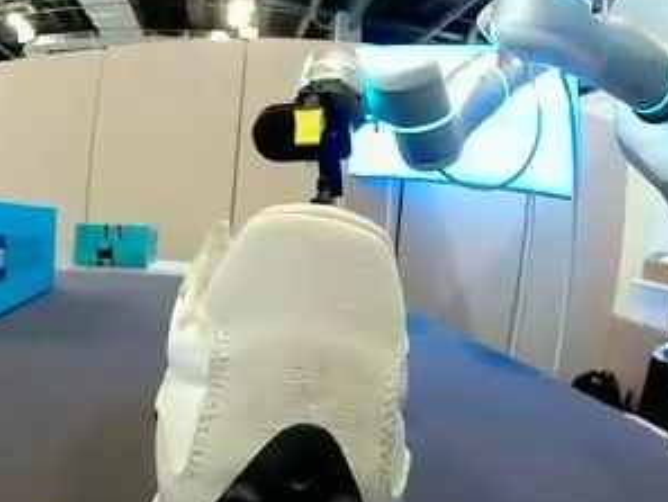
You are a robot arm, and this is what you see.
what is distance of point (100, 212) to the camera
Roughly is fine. Around 228 centimetres
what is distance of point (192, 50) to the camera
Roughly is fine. Around 229 centimetres
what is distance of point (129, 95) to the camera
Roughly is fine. Around 227 centimetres
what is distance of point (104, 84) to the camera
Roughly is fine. Around 226 centimetres
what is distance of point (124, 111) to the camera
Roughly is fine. Around 228 centimetres
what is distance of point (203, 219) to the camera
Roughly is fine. Around 232 centimetres
